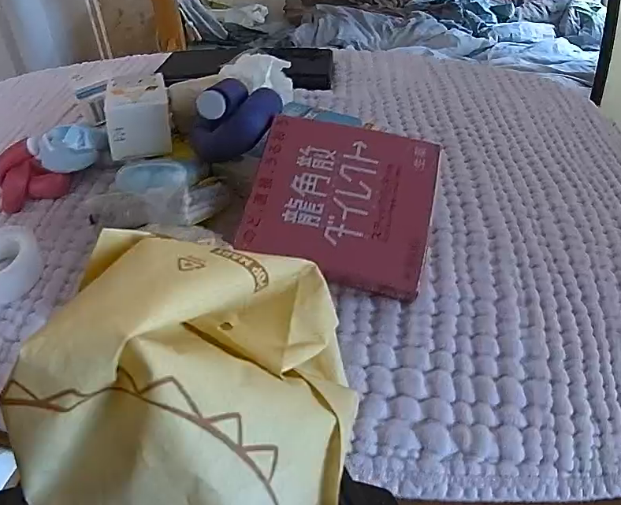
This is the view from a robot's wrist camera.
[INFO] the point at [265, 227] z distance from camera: 22 centimeters
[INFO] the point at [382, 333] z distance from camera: 21 centimeters
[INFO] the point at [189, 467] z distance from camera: 7 centimeters
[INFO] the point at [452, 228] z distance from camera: 27 centimeters
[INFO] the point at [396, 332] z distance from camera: 21 centimeters
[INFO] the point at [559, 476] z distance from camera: 16 centimeters
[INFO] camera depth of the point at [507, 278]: 24 centimeters
